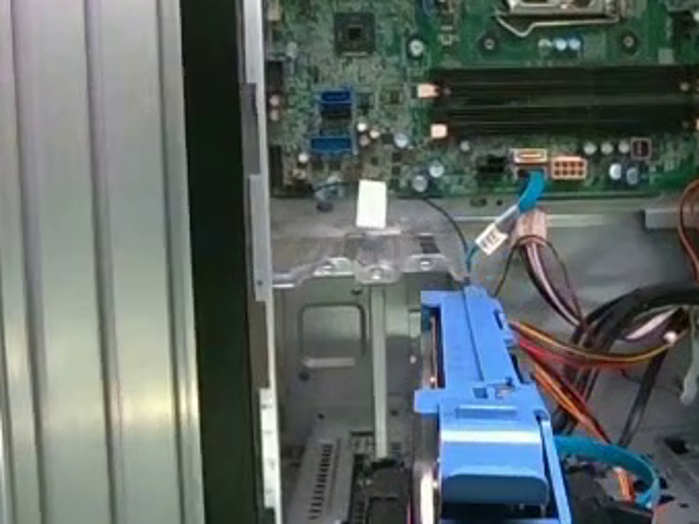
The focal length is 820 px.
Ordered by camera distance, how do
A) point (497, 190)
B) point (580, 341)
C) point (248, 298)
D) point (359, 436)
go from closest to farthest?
1. point (248, 298)
2. point (580, 341)
3. point (497, 190)
4. point (359, 436)

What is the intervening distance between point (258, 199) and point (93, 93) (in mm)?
208

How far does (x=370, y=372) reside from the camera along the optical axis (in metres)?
0.469

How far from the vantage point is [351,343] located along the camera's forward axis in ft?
1.532

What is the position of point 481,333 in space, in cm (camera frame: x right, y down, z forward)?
(3.6, 1.9, 22.2)

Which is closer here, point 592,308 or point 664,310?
point 664,310

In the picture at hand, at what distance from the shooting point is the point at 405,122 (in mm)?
431

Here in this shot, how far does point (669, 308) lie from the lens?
16.18 inches

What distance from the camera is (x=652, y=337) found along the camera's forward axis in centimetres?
42.2

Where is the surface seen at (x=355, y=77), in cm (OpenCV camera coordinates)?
(0.3, -9.8, 42.9)

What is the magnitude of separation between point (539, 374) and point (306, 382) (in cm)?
14.0

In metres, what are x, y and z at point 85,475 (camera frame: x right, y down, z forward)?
(-0.149, 0.120, 0.488)

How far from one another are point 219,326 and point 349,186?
0.541ft

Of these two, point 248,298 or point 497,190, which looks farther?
point 497,190

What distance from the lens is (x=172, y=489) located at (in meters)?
0.488

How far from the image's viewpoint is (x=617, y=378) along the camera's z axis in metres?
0.460

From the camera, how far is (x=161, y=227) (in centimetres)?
46.4

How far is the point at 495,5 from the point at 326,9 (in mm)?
90

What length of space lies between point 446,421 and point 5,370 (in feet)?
1.296

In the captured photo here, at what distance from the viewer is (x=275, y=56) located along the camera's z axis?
1.404 ft

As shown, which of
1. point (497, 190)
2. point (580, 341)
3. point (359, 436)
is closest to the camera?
point (580, 341)

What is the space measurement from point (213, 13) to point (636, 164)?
0.838 ft
